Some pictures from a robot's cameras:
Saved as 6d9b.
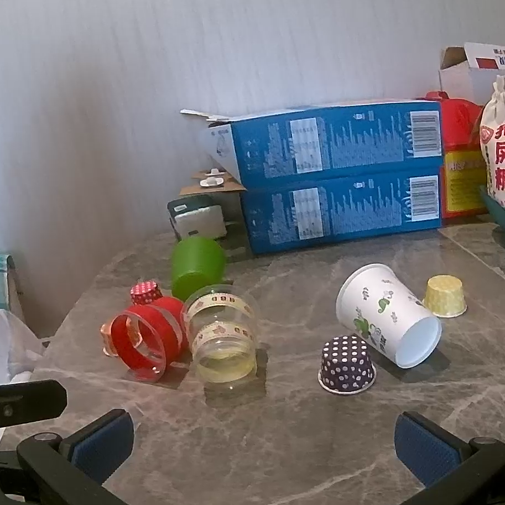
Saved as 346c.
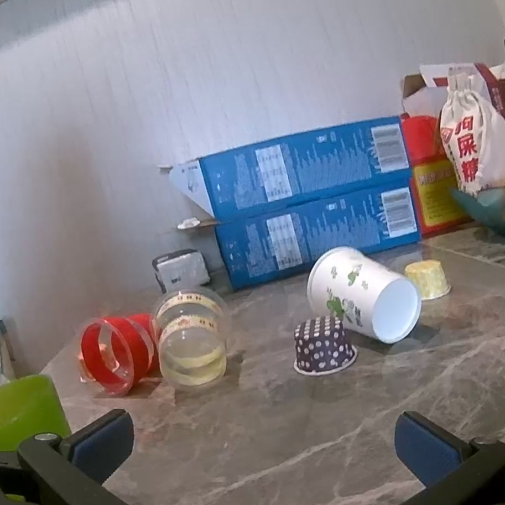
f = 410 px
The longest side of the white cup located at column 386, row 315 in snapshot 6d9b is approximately 98 millimetres.
